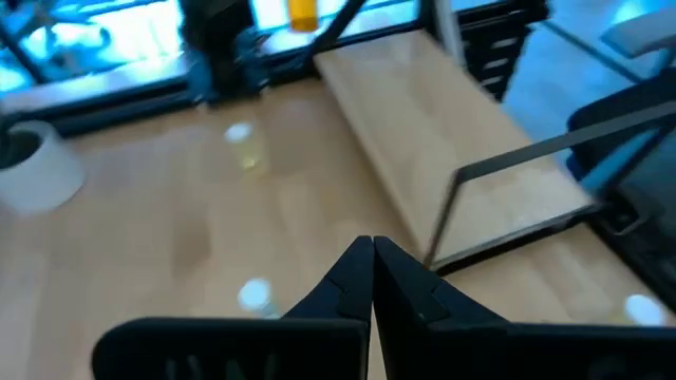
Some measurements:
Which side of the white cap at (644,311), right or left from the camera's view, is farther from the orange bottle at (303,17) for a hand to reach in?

Right

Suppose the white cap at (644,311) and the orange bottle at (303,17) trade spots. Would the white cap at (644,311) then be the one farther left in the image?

Yes

